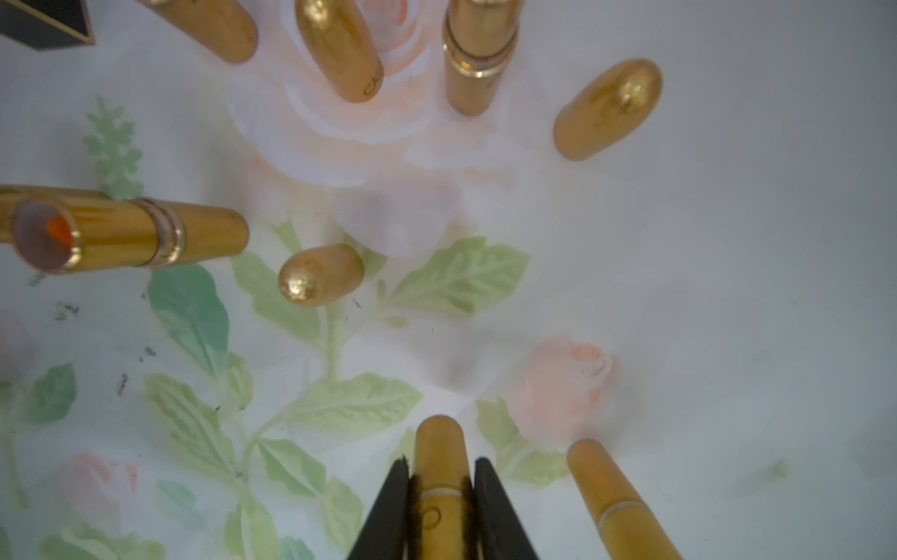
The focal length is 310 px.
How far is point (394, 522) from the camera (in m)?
0.068
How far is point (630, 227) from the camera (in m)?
0.122
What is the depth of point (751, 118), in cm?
11.4
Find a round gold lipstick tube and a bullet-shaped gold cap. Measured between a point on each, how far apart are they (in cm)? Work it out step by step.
Round gold lipstick tube: at (331, 24), depth ≈ 8.1 cm
Bullet-shaped gold cap: at (615, 103), depth ≈ 8.4 cm
Gap across the image ≈ 7.7 cm
Depth gap = 8.4 - 8.1 = 0.3 cm
Distance = sqrt(gap across the image^2 + depth gap^2) = sqrt(7.7^2 + 0.3^2) = 7.7 cm
